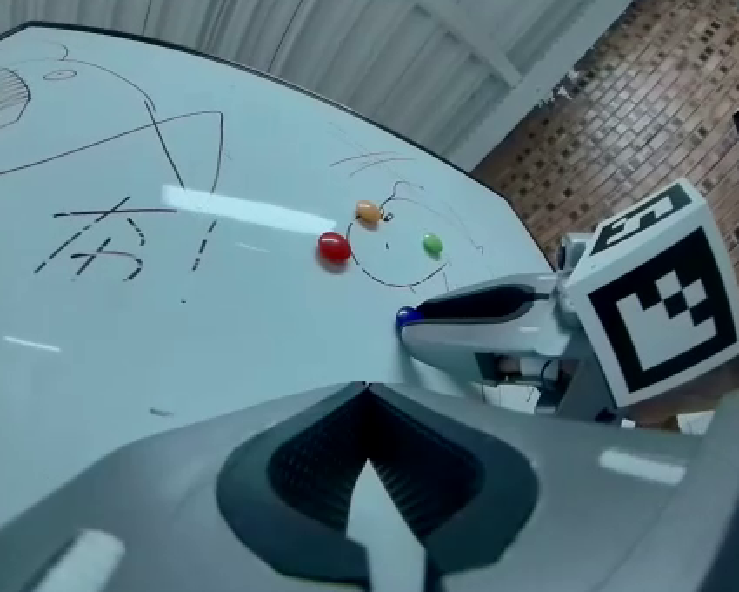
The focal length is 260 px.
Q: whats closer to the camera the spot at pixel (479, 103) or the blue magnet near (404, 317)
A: The blue magnet near (404, 317)
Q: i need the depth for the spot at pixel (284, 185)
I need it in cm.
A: About 22.1 cm
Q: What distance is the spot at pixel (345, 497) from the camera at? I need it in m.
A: About 0.098 m
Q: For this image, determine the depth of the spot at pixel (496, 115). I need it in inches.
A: About 54.8 in
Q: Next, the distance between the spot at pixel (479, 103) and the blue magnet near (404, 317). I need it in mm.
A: About 2085 mm
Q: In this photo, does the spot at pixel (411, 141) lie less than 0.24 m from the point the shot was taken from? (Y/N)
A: N
